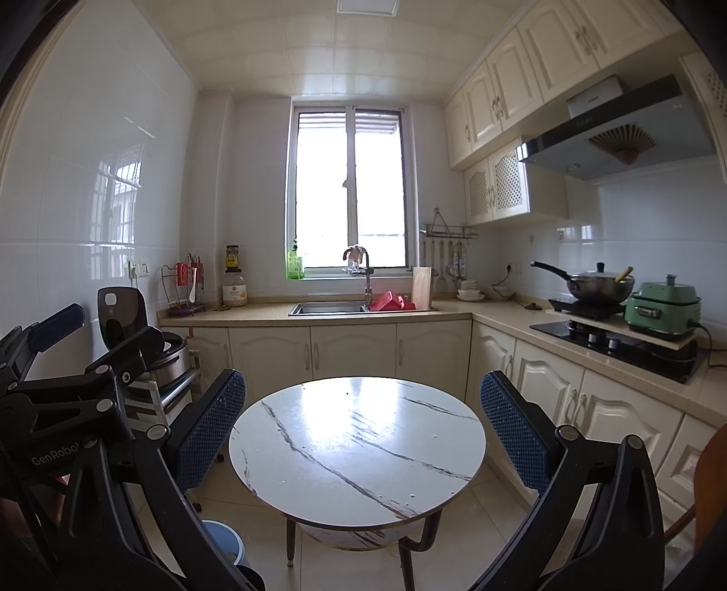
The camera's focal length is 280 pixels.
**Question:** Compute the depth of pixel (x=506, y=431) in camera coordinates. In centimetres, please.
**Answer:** 9.1

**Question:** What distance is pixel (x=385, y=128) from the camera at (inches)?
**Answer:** 78.5

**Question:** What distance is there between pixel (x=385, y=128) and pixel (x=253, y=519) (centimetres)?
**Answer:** 267.3

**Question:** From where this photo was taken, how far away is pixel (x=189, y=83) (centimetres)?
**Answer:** 128.6

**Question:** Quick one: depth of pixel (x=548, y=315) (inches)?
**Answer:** 49.9

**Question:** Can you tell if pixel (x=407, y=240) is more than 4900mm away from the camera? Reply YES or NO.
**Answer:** NO

